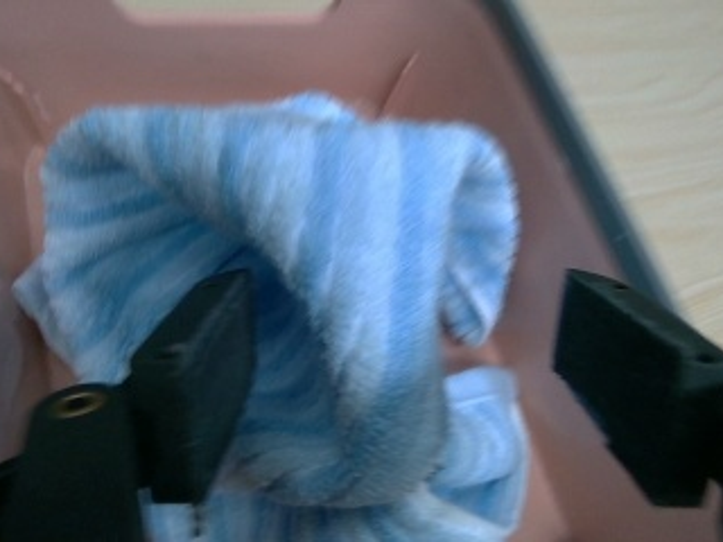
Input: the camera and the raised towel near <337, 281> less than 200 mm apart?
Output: Yes
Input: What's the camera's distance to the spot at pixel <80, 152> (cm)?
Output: Its depth is about 12.8 cm.
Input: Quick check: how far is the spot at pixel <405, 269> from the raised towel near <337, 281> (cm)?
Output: 1.5 cm or so.
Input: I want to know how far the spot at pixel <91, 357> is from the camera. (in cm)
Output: Depth: 15.1 cm.
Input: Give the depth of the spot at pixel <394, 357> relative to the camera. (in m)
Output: 0.106 m from the camera.
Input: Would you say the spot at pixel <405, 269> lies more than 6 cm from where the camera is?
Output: Yes
